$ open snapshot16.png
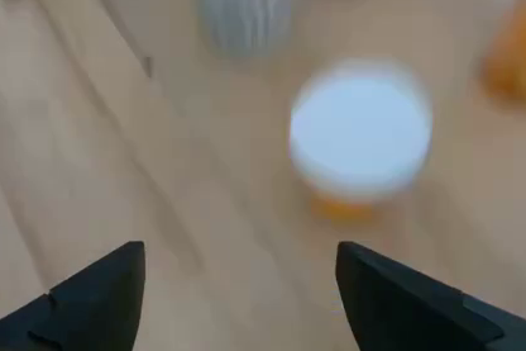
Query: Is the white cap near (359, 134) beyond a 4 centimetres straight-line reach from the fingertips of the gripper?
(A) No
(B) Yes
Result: B
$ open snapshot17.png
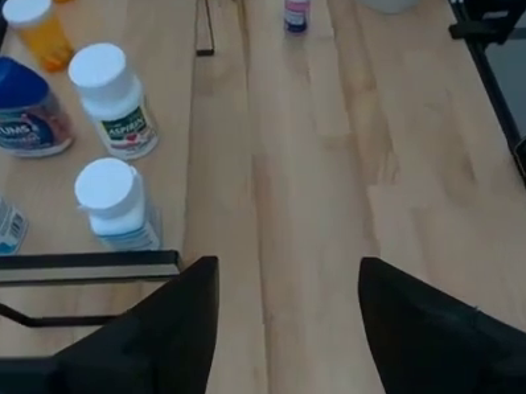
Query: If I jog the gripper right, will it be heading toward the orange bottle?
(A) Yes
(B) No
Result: B
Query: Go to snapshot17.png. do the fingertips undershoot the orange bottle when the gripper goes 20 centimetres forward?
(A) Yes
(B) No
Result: A
